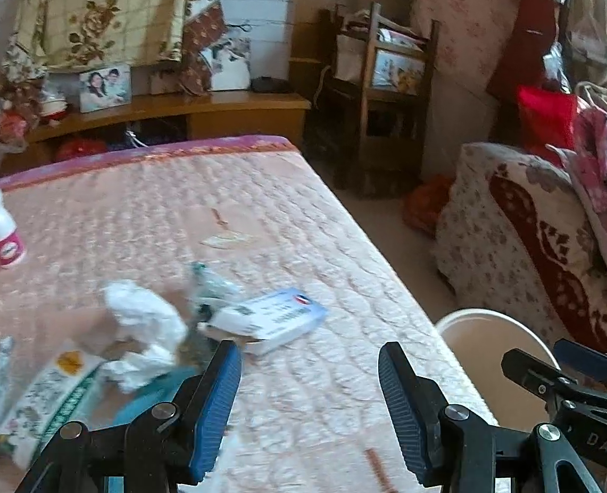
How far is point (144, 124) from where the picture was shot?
132.0cm

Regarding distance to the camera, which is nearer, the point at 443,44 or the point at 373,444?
the point at 373,444

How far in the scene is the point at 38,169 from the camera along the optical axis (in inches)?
23.07

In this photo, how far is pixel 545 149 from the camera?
2.526 feet

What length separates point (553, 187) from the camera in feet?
2.060

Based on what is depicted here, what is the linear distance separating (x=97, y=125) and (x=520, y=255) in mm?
1601

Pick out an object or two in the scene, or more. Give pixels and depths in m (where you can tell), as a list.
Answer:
- pink mattress (292, 222): 0.463 m
- small white bottle (2, 233)
- wooden chair (377, 84): 1.320 m
- low shelf (218, 110): 1.317 m

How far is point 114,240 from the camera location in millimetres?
392

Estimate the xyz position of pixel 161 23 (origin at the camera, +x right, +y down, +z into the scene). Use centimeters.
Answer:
(-62.6, -100.5, 111.1)

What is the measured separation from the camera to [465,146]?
874 millimetres

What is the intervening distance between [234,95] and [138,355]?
148.0 cm

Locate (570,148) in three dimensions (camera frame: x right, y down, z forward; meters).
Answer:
(0.784, -0.311, 0.702)

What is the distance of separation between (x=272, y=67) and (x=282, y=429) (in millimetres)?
1726

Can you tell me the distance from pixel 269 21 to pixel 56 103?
3.650 ft

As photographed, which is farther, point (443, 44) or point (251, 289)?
point (443, 44)

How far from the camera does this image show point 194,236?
416 millimetres

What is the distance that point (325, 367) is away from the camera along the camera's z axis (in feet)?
0.903

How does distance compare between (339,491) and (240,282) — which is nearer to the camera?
(339,491)
